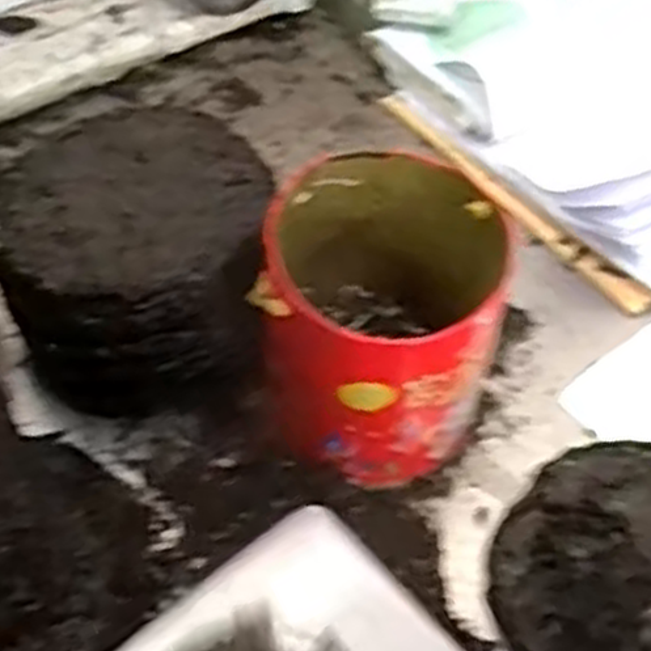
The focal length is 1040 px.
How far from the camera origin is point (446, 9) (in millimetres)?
1044

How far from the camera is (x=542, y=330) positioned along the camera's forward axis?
0.873 m

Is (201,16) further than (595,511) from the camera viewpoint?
Yes

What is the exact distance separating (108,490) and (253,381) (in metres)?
0.148

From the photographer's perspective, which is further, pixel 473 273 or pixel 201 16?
pixel 201 16

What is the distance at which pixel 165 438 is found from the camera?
0.789 metres

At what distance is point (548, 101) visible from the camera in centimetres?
100.5

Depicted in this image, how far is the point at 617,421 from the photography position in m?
0.841

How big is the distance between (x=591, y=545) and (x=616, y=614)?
0.184 feet

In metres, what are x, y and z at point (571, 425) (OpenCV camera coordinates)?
(0.192, 0.078, 0.805)

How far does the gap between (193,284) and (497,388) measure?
0.863ft

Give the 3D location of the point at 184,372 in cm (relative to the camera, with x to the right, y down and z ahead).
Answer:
(-10.4, 3.5, 77.2)

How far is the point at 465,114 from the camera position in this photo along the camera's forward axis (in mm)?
961

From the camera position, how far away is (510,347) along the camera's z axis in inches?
33.88

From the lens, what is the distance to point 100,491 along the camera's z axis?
27.30 inches

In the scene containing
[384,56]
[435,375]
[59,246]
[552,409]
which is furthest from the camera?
[384,56]

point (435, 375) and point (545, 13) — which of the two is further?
point (545, 13)

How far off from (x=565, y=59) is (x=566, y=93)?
0.047 m

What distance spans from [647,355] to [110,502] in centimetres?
45.4

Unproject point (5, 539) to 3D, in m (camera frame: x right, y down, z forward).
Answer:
(-0.163, 0.109, 0.540)

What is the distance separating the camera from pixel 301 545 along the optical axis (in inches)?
21.75

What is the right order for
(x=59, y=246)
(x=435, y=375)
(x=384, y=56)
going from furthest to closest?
(x=384, y=56), (x=59, y=246), (x=435, y=375)

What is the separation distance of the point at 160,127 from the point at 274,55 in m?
0.285
